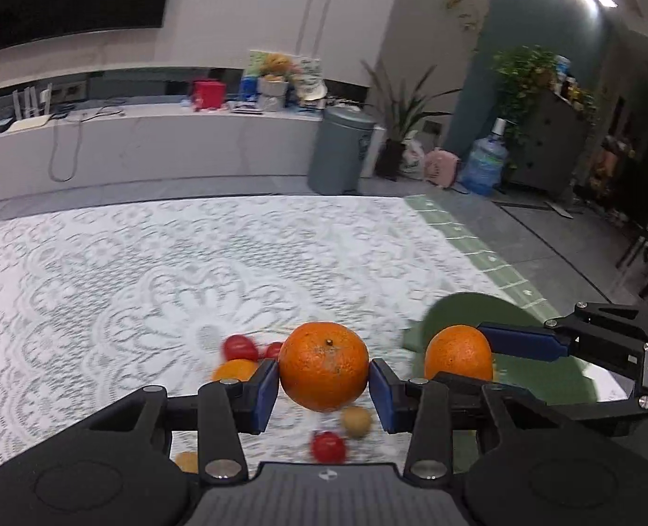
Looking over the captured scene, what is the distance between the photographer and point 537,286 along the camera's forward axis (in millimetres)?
1467

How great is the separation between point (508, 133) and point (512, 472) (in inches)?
109.09

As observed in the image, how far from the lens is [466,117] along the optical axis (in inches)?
90.13

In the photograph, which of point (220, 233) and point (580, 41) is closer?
point (220, 233)

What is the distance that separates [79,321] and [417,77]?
2.212 meters

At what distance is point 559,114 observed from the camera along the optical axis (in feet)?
7.443

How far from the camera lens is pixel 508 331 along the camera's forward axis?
0.177m

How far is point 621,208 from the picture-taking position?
3.486m

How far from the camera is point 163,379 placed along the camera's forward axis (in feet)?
0.896

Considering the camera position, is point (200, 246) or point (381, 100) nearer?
point (200, 246)

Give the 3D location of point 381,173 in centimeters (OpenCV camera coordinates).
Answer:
(34.0, -53.7, 203.0)

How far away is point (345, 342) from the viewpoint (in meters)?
0.147

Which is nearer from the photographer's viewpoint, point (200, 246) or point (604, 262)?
point (200, 246)

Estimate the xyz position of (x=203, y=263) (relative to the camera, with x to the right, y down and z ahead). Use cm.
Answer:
(-14.9, -0.1, 41.5)

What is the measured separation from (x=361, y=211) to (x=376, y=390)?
1.698 ft

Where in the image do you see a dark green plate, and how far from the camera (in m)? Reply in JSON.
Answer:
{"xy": [461, 308], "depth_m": 0.338}

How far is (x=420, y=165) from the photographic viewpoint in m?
2.102

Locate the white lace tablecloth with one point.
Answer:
[114, 275]

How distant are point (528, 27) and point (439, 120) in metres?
1.187
